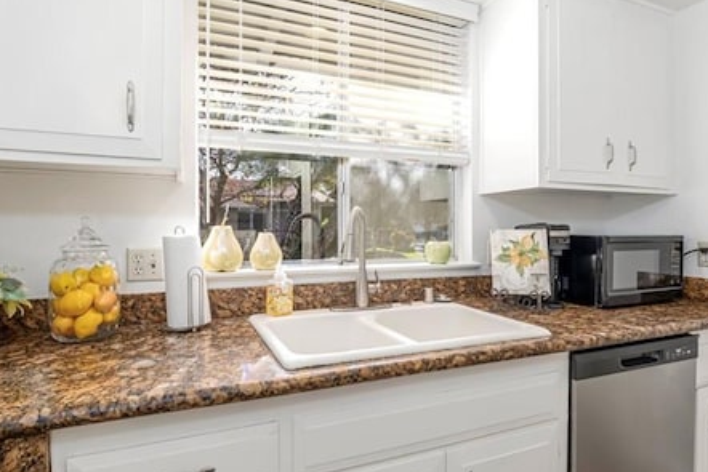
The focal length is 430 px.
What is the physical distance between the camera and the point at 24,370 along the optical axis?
3.24ft

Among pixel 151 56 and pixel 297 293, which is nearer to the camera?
pixel 151 56

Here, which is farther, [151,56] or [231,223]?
[231,223]

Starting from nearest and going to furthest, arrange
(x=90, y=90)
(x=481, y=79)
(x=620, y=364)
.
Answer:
(x=90, y=90), (x=620, y=364), (x=481, y=79)

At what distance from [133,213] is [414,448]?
115 cm

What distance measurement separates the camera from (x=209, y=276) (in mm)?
1524

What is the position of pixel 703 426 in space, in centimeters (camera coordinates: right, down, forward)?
(131, 71, 165)

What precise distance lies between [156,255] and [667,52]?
2.42 meters

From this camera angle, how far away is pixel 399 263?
192cm

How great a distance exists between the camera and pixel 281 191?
68.7 inches

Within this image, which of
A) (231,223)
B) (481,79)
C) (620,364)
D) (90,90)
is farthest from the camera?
(481,79)

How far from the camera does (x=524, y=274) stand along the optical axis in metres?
1.70

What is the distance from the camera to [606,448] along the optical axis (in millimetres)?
1385

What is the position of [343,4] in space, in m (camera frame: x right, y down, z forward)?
(-0.04, -0.97, 1.77)

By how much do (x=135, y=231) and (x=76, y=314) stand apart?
1.16ft

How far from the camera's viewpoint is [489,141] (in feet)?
6.48

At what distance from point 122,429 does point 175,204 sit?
83 cm

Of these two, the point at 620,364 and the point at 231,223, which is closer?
the point at 620,364

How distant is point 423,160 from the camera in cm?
195

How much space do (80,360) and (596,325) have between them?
5.09 ft

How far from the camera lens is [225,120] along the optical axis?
5.20ft

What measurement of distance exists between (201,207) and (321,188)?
1.62ft

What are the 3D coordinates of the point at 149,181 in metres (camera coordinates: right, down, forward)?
(-0.71, -0.19, 1.47)
